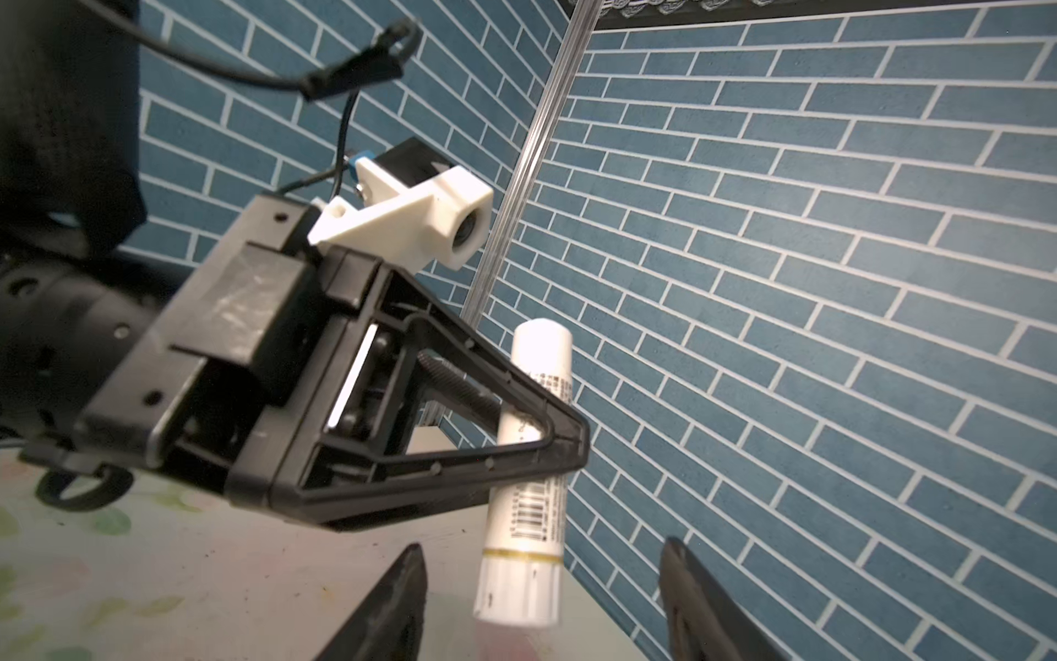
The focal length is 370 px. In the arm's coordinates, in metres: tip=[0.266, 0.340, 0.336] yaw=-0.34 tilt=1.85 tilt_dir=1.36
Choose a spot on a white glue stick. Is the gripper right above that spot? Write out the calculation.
White glue stick: at (529, 503)
Going straight down, the gripper lands at: (507, 616)
Error right in the picture ≈ -0.003 m
Error up in the picture ≈ 0.017 m
Picture right, in the arm's axes = (cos(yaw), sin(yaw)) = (cos(-0.34), sin(-0.34)) = (0.943, -0.333)
Picture up, in the arm's axes = (-sin(yaw), cos(yaw)) = (0.333, 0.943)
Move = error right × picture right + error up × picture up = -0.003 × (0.943, -0.333) + 0.017 × (0.333, 0.943) = (0.003, 0.017) m
Goal = tip + move = (0.266, 0.340) + (0.003, 0.017) = (0.269, 0.357) m
Length of the move = √(0.003² + 0.017²) = 0.017 m
Lined up (within 0.02 m)? 0.017 < 0.02, so yes
